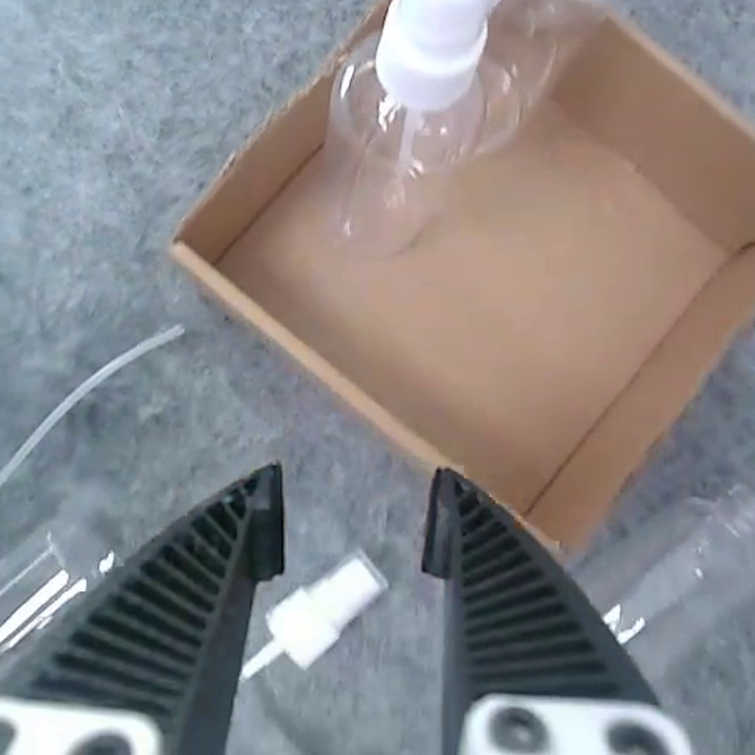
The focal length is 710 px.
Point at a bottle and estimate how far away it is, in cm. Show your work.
Pixel: (689, 567)
Opposite edges: (660, 514), (729, 612)
Span in pixels = √((729 - 660)² + (612 - 514)²) = 120 px
Actual span ≈ 4.5 cm
Distance = focal length · actual span / span in pixels = 710 · 4.5 / 120 = 26.6 cm
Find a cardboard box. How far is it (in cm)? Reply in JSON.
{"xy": [524, 349], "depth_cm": 28.3}
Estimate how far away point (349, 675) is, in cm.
25.6
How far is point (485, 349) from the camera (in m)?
0.28
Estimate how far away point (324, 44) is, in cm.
30.3
